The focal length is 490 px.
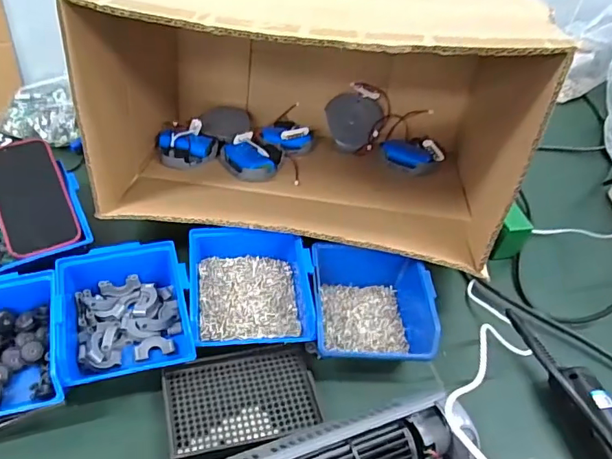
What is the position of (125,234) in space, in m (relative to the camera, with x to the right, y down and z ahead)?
(-0.224, 0.006, 0.587)

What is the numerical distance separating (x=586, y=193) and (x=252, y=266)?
566 millimetres

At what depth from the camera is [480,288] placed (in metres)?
0.572

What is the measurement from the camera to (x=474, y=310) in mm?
557

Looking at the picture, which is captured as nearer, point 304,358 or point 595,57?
point 304,358

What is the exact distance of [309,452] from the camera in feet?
1.153

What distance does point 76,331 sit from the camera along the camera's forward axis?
45.7cm

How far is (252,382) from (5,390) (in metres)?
0.226

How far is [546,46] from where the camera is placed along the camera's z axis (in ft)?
1.277

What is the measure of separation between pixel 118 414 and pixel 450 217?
0.414 m

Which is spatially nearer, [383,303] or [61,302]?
[61,302]

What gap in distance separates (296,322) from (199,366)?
0.106m

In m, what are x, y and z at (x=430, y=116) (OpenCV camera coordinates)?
(0.169, -0.153, 0.711)

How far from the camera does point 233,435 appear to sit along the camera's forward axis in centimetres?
40.4

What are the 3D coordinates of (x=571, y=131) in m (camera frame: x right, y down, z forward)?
(0.444, -0.162, 0.899)

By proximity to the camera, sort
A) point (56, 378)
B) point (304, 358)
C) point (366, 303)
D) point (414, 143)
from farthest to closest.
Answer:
1. point (414, 143)
2. point (366, 303)
3. point (304, 358)
4. point (56, 378)

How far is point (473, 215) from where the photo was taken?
581 mm

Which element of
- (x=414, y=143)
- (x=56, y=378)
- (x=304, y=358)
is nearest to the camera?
(x=56, y=378)

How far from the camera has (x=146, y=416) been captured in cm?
42.6

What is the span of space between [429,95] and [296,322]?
39.1 cm

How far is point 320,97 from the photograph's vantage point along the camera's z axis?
71.4 cm

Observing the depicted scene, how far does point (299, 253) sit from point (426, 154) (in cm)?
27.5

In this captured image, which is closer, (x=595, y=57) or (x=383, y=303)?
(x=383, y=303)
